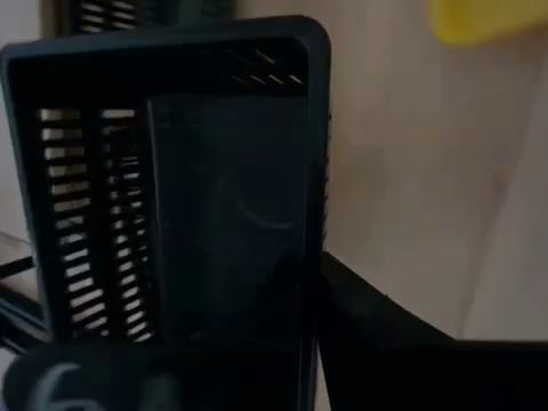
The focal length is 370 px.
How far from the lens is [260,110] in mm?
158

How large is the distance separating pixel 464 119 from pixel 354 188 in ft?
0.25

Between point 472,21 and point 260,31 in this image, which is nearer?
point 260,31

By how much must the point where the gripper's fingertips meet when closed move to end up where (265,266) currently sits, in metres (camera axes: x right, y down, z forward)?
(-0.015, 0.009, 0.066)

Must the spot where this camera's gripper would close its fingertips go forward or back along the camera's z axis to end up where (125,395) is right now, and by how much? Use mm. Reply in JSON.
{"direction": "back", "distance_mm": 75}

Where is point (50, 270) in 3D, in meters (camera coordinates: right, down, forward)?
(-0.092, 0.027, 0.152)

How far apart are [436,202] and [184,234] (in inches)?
5.84

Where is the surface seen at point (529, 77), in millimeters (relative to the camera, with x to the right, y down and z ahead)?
(131, -66, 186)

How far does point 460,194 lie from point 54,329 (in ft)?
0.71

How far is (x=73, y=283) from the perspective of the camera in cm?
16.0

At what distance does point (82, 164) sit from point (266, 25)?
0.371ft

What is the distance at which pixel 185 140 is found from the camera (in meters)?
0.17

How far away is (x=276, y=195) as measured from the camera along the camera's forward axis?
16.5 centimetres

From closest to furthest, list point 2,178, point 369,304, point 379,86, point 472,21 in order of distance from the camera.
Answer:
1. point 369,304
2. point 472,21
3. point 379,86
4. point 2,178

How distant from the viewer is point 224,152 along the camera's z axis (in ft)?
0.56

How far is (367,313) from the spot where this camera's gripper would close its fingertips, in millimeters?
41

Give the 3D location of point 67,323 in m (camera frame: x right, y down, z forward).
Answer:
(-0.088, 0.051, 0.157)

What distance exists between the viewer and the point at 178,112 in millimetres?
172

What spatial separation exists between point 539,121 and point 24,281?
53.0cm

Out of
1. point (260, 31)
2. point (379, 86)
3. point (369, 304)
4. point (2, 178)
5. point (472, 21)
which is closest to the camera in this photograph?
point (369, 304)

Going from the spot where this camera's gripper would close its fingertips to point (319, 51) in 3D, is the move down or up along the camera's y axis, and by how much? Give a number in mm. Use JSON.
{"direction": "up", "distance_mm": 57}

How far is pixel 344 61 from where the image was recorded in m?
0.23

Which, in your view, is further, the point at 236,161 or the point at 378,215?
the point at 378,215

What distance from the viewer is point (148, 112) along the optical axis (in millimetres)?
180

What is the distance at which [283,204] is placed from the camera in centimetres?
16.4

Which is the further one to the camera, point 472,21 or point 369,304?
point 472,21

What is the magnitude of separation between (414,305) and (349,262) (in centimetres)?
5.0
